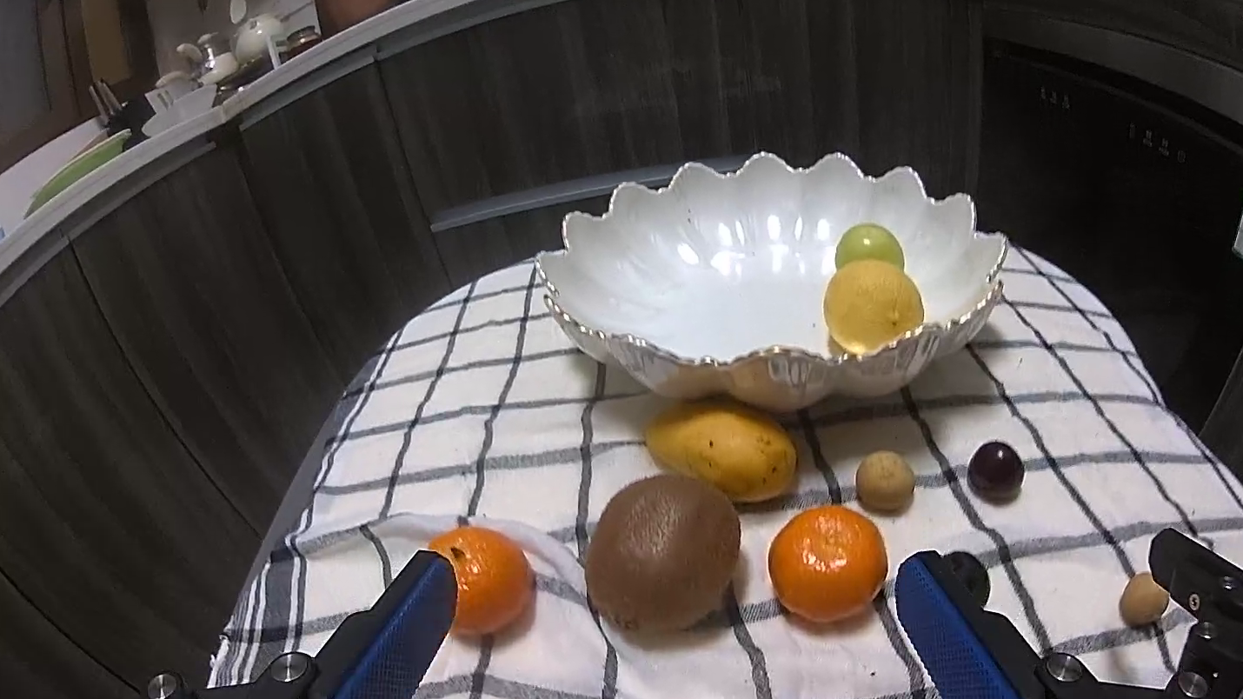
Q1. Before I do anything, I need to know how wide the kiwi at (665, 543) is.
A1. About 0.056 m.

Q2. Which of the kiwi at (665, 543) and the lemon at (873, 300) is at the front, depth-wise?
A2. The kiwi.

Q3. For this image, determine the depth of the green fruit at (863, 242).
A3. About 0.324 m.

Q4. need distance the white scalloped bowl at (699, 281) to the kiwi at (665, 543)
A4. About 0.254 m.

